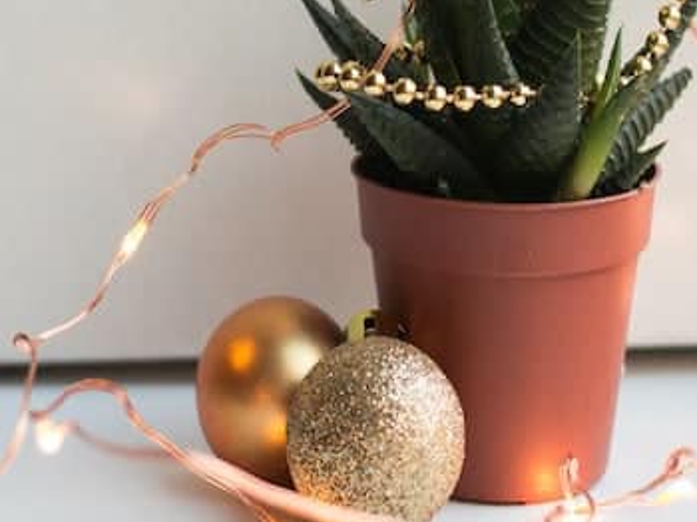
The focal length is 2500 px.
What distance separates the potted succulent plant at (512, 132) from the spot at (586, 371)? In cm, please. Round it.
5
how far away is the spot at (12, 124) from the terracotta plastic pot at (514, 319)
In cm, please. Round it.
13
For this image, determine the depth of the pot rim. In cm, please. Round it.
48
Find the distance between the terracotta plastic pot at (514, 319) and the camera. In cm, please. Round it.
49
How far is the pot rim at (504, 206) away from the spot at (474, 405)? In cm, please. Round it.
4
